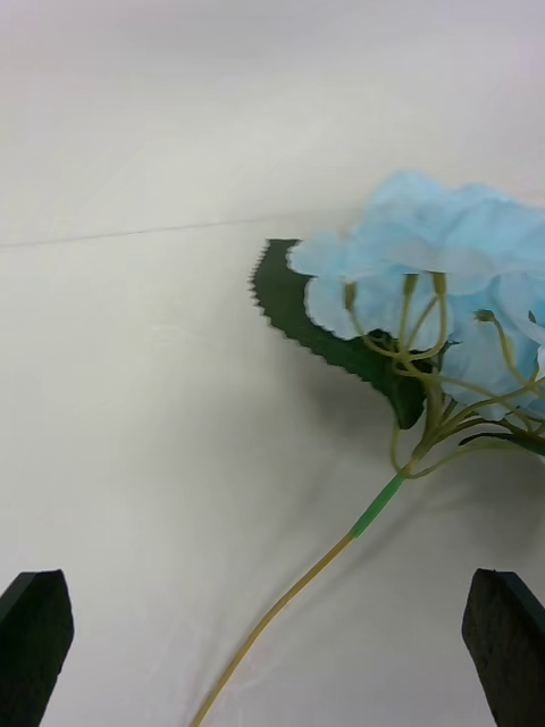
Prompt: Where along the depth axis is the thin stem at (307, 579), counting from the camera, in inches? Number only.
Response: 7.6

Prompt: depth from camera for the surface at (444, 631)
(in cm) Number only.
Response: 18.6

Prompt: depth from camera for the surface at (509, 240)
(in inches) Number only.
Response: 5.2

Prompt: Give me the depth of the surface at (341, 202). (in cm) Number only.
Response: 23.7

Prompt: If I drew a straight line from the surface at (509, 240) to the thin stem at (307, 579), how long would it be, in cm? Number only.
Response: 15.5

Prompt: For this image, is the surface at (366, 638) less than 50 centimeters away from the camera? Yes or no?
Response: yes

